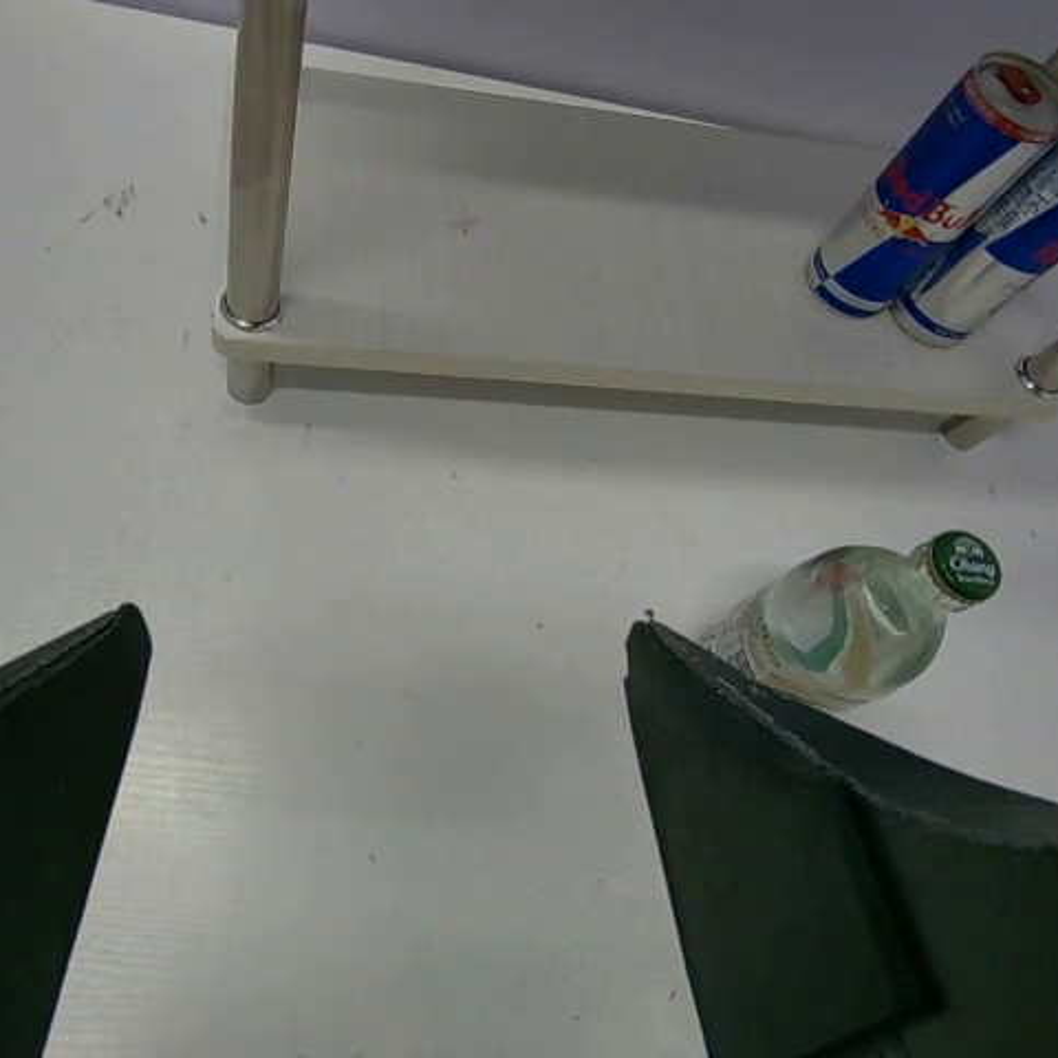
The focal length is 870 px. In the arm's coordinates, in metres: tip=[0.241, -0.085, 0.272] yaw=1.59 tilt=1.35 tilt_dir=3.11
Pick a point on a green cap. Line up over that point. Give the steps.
Green cap: pixel (966, 567)
Where the gripper would land: (274, 834)
Error right in the image ≈ 0.226 m
Error up in the image ≈ 0.077 m
Image right, in the arm's axes = (cos(yaw), sin(yaw)) = (cos(1.59), sin(1.59)) = (-0.019, 1.000)
Image up, in the arm's axes = (-sin(yaw), cos(yaw)) = (-1.000, -0.019)
Move = error right × image right + error up × image up = 0.226 × (-0.019, 1.000) + 0.077 × (-1.000, -0.019) = (-0.081, 0.225) m
New position = tip + move = (0.241, -0.085) + (-0.081, 0.225) = (0.160, 0.140) m
Length of the move = √((-0.081)² + 0.225²) = 0.239 m
Lined up before the move (within 0.02 m)? 0.239 ≥ 0.02, so no
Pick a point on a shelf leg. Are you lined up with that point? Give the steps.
Shelf leg: pixel (261, 307)
Where the gripper would land: (274, 834)
Error right in the image ≈ -0.031 m
Error up in the image ≈ 0.224 m
Image right, in the arm's axes = (cos(yaw), sin(yaw)) = (cos(1.59), sin(1.59)) = (-0.019, 1.000)
Image up, in the arm's axes = (-sin(yaw), cos(yaw)) = (-1.000, -0.019)
Move = error right × image right + error up × image up = -0.031 × (-0.019, 1.000) + 0.224 × (-1.000, -0.019) = (-0.223, -0.035) m
New position = tip + move = (0.241, -0.085) + (-0.223, -0.035) = (0.018, -0.120) m
Length of the move = √((-0.223)² + (-0.035)²) = 0.226 m
Lined up (within 0.02 m)? 0.226 ≥ 0.02, so no
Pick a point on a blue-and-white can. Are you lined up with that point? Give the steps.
Blue-and-white can: pixel (1006, 111)
Where the gripper would land: (274, 834)
Error right in the image ≈ 0.288 m
Error up in the image ≈ 0.295 m
Image right, in the arm's axes = (cos(yaw), sin(yaw)) = (cos(1.59), sin(1.59)) = (-0.019, 1.000)
Image up, in the arm's axes = (-sin(yaw), cos(yaw)) = (-1.000, -0.019)
Move = error right × image right + error up × image up = 0.288 × (-0.019, 1.000) + 0.295 × (-1.000, -0.019) = (-0.300, 0.282) m
New position = tip + move = (0.241, -0.085) + (-0.300, 0.282) = (-0.059, 0.197) m
Length of the move = √((-0.300)² + 0.282²) = 0.412 m
Lined up (within 0.02 m)? 0.412 ≥ 0.02, so no
